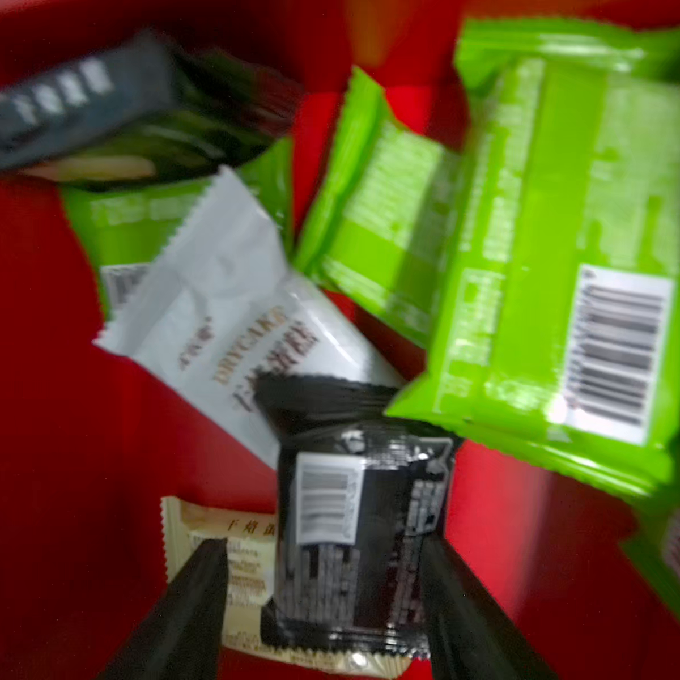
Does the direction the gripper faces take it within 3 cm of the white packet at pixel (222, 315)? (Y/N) N
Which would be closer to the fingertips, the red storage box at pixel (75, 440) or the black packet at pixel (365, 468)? the black packet
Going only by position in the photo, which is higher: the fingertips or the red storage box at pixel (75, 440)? the red storage box at pixel (75, 440)
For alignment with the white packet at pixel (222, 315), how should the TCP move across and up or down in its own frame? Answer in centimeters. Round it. 2 cm left / 5 cm up
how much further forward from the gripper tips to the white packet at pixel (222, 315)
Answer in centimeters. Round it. ~2 cm
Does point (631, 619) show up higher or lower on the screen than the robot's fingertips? lower
